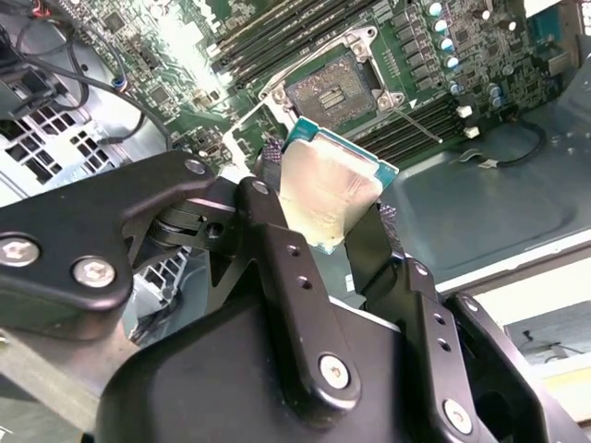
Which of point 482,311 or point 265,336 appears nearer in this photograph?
point 265,336

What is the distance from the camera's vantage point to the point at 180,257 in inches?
14.84

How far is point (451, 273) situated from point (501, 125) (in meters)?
0.163

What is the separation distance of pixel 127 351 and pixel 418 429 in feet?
0.177

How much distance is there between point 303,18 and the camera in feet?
0.865

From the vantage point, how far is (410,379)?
0.077m

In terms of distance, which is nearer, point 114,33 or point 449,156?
point 114,33

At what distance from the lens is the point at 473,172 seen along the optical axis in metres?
0.289

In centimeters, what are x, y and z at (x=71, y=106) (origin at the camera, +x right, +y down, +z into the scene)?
(-19.6, -10.0, 32.0)

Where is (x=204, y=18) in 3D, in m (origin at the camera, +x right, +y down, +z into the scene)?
(-0.066, -0.148, 0.268)

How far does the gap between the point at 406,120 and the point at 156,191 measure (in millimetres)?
263

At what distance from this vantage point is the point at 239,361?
6.3 cm

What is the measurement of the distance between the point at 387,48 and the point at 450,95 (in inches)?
2.56

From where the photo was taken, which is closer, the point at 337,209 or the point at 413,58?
the point at 337,209

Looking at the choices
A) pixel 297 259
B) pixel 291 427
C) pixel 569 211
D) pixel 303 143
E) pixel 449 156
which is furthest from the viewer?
pixel 449 156

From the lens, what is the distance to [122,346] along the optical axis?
6.3 centimetres

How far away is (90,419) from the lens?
0.187ft

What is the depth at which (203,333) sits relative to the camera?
2.52 inches

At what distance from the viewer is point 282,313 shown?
0.070 meters

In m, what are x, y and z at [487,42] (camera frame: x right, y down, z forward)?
(0.144, -0.132, 0.271)

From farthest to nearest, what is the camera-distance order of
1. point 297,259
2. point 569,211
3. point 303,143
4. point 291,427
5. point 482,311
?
1. point 569,211
2. point 303,143
3. point 482,311
4. point 297,259
5. point 291,427

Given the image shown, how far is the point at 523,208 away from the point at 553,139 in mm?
67

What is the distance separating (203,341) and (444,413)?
4.5 cm
